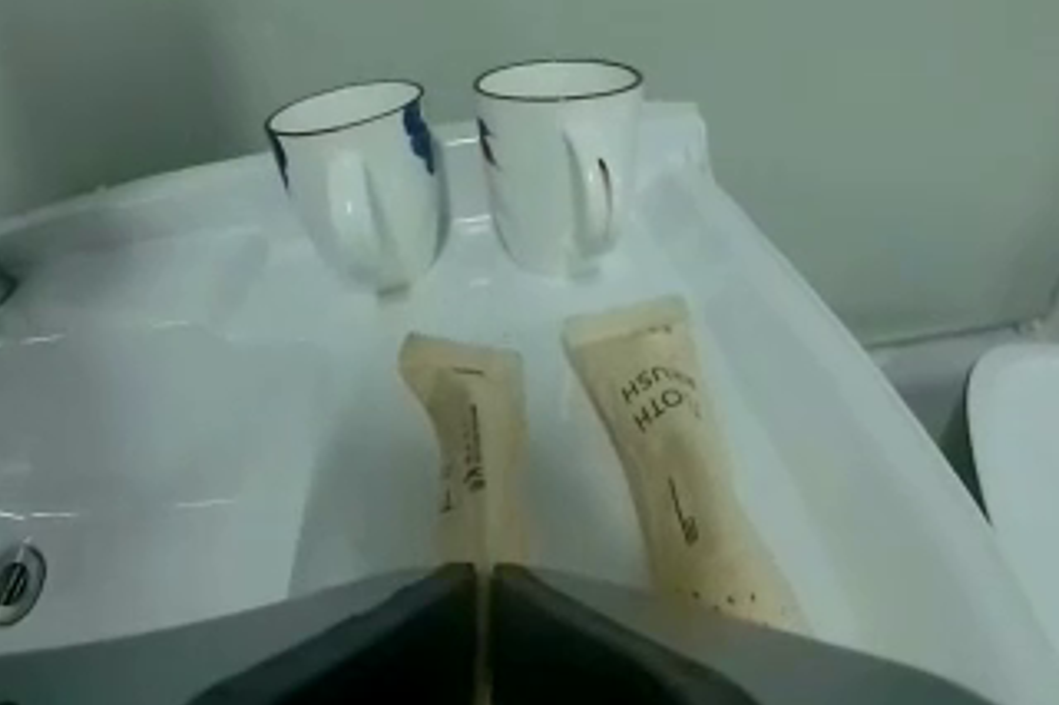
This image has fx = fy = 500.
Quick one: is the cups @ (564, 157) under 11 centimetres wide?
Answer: yes
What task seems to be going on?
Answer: The gripper seems to be reaching for the paper packets on the sink counter, perhaps to pick one up.
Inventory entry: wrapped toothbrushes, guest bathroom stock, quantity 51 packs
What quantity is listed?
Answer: The listed quantity is 51 packs.
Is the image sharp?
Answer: No, it looks rather blurry and dimly lit.
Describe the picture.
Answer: Two white mugs with dark rims and two tan paper packets sit on a white sink counter, with dark gripper fingers at the bottom edge.
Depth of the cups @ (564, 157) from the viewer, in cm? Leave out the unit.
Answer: 20.2
